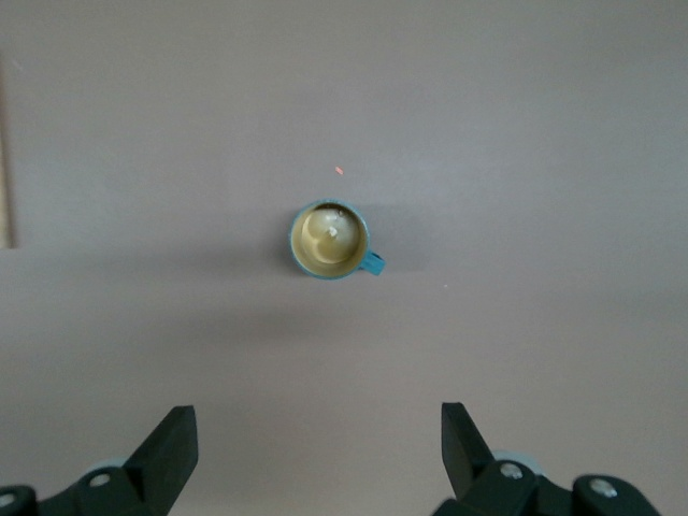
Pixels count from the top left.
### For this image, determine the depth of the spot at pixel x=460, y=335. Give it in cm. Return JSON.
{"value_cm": 53.1}

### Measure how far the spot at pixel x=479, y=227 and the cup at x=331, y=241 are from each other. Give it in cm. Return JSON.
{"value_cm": 18.5}

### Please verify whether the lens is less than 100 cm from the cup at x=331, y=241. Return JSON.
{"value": true}

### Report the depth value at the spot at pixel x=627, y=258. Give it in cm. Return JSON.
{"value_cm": 52.1}

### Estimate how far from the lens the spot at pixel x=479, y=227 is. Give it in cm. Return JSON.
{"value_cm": 51.7}

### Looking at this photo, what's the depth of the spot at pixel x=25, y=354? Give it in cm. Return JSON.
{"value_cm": 53.0}

